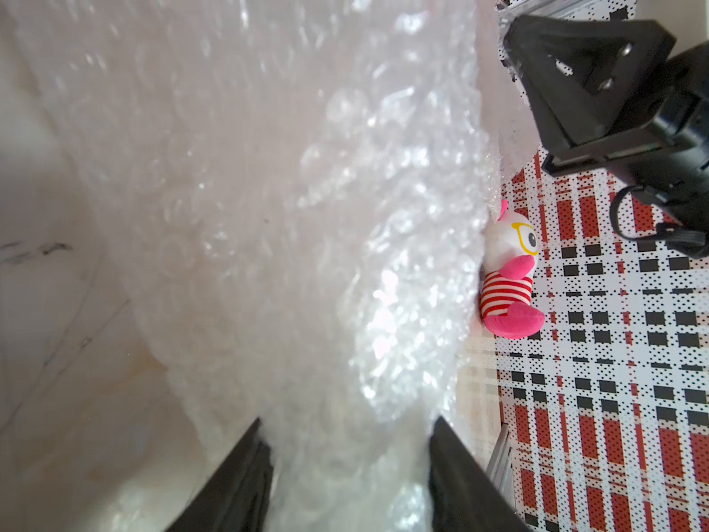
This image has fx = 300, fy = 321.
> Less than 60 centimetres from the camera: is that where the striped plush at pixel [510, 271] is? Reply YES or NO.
YES.
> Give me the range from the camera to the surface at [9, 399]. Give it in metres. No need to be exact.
0.07 metres.
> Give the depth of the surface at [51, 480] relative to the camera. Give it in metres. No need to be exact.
0.07 metres.
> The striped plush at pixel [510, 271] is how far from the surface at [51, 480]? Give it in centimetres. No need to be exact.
48 centimetres.
